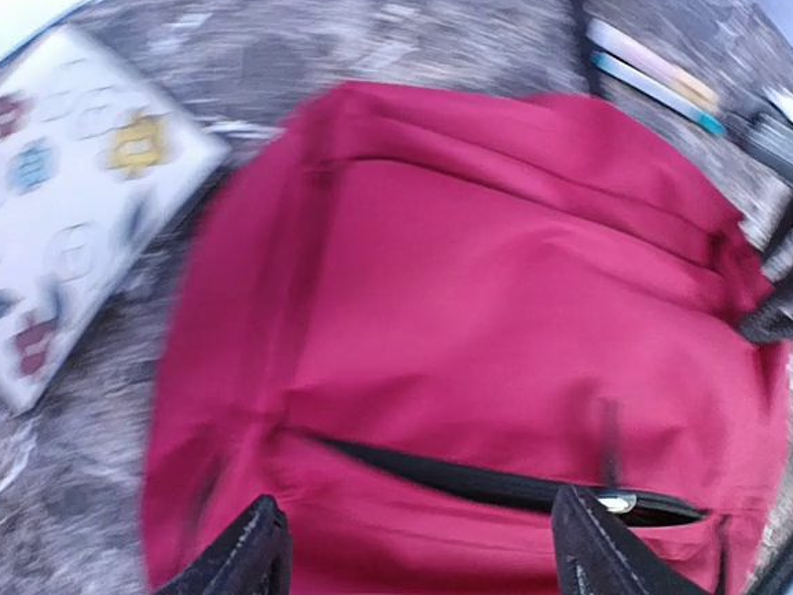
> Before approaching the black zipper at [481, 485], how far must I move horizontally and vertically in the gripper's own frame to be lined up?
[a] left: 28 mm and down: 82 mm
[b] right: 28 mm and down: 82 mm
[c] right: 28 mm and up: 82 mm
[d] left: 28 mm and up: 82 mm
b
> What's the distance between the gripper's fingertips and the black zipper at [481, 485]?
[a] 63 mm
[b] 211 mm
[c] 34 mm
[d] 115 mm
d
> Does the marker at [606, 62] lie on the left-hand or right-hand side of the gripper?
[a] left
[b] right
b
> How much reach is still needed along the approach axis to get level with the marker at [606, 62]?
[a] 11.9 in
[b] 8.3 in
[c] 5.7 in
a
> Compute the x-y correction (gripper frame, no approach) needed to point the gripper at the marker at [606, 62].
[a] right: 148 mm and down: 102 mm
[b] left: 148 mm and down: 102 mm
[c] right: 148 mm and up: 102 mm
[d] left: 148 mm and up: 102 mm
c
